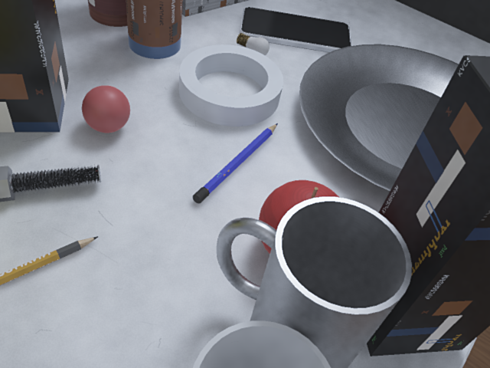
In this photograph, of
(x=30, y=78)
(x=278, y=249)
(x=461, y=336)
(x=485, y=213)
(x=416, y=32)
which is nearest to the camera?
(x=485, y=213)

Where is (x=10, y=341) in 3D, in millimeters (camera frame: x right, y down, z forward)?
(-152, 102, 308)

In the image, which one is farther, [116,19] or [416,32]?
[416,32]

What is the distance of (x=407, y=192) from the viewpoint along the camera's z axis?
0.281 meters

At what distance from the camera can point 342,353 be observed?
0.871 feet

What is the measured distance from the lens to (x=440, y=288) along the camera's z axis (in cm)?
26.5

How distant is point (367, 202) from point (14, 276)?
0.292 metres

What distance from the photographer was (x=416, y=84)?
557 millimetres

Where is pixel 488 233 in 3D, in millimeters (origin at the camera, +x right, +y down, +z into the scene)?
(116, 23, 226)

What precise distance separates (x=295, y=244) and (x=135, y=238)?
0.137 meters

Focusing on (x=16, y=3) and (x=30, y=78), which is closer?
(x=16, y=3)

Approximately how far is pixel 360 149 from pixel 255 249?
160 mm

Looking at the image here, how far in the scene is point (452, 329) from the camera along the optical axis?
12.28 inches

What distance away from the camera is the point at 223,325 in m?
0.334

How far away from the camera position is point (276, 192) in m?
0.353

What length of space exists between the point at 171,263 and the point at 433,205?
7.73 inches

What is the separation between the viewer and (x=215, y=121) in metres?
0.472
